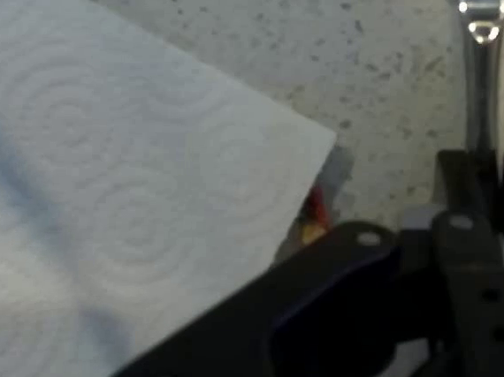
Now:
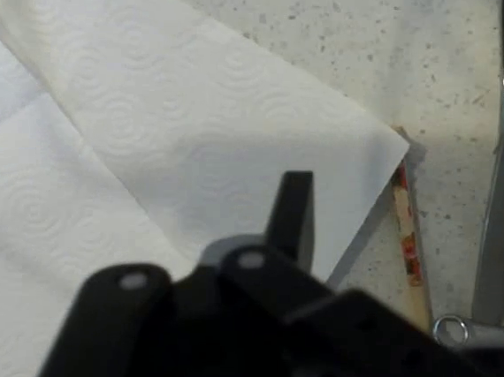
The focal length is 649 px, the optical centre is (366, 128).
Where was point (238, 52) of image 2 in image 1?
out of view
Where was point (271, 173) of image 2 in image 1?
[46, 229]
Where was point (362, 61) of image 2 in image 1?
out of view
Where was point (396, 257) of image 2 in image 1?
hidden
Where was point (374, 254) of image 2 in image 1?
hidden
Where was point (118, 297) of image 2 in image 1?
on the gripper
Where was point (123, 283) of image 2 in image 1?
on the gripper
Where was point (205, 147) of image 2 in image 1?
out of view
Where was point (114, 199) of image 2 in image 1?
out of view
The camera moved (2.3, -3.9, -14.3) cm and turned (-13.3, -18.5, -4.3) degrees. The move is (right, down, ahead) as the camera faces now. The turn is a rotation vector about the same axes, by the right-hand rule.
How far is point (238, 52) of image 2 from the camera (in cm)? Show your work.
Match in image 1: out of view, so can't triangulate
Estimated depth ~ 29.4 cm
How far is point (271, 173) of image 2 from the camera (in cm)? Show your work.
Match in image 1: (46, 229)
Lens distortion: small
Without the rotation = (46, 229) rotated by (13.3, 18.5, 4.3) degrees = (279, 60)
Shift in y = 60 - 173 = -113 px
Pixels from centre = 60 - 128 = -68 px
Depth = (focal length * move down - pixels from centre * move ahead) / shift = (649 * (-3.9) - (-68) * (-14.3)) / (-113) = (-2531.1 - 972.4) / (-113) = -3503.5 / (-113) = 31.0 cm
